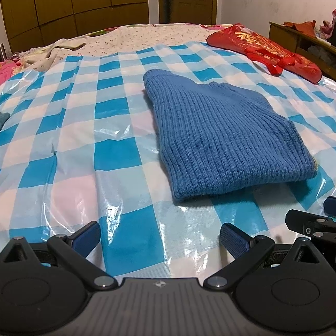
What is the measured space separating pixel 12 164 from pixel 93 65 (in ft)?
1.16

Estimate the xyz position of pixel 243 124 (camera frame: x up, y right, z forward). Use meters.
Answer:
(0.049, 0.085, 0.200)

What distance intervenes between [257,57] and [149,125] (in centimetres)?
38.2

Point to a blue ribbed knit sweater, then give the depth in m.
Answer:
(220, 134), 0.189 m

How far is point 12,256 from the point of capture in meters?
0.06

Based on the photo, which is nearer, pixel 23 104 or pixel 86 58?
pixel 23 104

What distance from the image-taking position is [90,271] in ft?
0.20

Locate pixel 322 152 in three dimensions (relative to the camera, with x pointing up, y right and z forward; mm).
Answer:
(24, 208, 197)

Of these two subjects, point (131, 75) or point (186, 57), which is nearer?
point (131, 75)

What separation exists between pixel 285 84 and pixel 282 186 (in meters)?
0.33

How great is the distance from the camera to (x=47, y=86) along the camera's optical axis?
1.235 feet

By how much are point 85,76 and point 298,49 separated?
4.764 ft

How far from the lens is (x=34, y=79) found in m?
0.43

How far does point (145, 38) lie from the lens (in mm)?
688

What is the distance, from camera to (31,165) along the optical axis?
21.0 cm

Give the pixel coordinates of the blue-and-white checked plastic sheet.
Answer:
(86, 155)

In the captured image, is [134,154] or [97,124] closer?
[134,154]

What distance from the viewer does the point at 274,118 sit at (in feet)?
0.70

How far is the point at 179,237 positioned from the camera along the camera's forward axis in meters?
0.15
